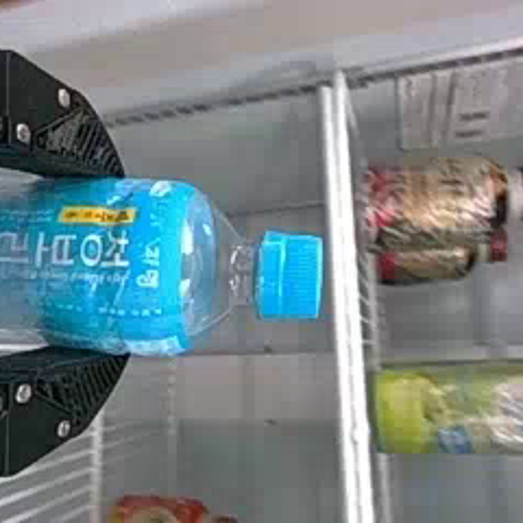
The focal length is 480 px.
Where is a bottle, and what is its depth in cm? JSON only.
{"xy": [103, 264], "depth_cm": 15.3}
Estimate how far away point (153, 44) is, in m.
0.297
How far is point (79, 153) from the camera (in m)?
0.160
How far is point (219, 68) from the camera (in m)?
0.325
